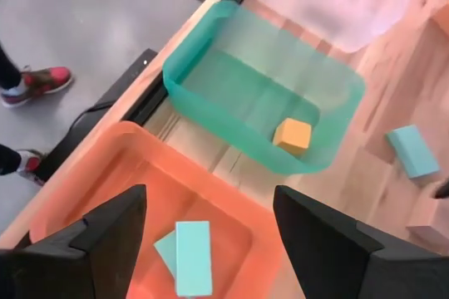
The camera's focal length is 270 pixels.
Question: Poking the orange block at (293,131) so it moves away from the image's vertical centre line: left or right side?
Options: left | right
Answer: left

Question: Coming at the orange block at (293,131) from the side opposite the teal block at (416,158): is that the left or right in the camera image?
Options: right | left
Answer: left

